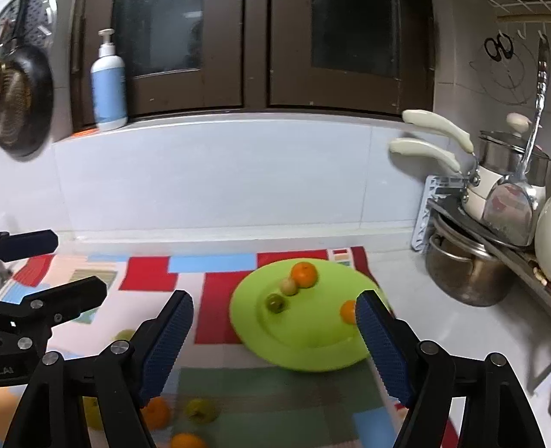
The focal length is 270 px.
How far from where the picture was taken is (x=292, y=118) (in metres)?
0.407

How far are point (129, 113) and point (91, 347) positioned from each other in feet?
1.332

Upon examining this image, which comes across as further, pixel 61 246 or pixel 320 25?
pixel 61 246

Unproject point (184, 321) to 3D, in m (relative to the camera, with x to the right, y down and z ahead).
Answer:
(-0.039, 0.042, 0.104)

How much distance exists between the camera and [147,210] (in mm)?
438

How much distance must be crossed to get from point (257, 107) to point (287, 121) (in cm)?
8.3

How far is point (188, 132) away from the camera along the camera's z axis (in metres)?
0.386

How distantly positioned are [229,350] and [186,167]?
0.287 metres

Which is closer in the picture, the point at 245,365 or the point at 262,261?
the point at 245,365

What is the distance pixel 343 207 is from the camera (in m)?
0.475

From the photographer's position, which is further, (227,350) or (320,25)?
(320,25)

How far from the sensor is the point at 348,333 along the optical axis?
0.318m

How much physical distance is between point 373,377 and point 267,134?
37.4 cm

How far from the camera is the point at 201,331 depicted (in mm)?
325

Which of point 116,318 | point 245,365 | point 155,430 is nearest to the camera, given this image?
point 155,430

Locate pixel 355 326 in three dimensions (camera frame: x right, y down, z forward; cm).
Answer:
(10.7, 13.8, 32.7)

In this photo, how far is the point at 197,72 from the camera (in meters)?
0.401

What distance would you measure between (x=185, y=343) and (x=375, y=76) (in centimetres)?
55.3

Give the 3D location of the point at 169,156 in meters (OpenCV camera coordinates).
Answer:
(-0.174, -0.110, 0.400)

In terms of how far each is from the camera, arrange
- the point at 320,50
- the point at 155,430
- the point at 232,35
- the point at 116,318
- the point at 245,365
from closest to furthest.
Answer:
the point at 155,430, the point at 245,365, the point at 116,318, the point at 232,35, the point at 320,50

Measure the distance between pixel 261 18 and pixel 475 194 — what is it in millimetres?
468

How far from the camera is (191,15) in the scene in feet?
1.157

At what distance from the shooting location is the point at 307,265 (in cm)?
40.1
